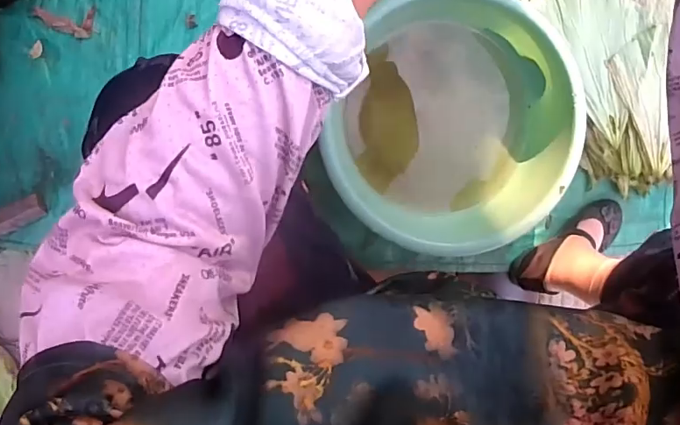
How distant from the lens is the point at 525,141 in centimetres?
73.5

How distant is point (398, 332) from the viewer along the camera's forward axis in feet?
0.893

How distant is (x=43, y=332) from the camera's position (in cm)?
22.1

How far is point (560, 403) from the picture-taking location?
245 millimetres

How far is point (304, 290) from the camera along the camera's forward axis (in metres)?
0.421

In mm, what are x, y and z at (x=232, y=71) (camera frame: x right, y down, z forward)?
(-53, -66, 250)

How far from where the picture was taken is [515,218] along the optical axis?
681mm

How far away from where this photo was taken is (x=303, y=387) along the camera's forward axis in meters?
0.238

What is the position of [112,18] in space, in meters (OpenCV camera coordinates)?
(-0.321, -0.249, 0.659)

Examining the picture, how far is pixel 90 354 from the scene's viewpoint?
21.2 centimetres

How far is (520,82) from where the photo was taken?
722 millimetres
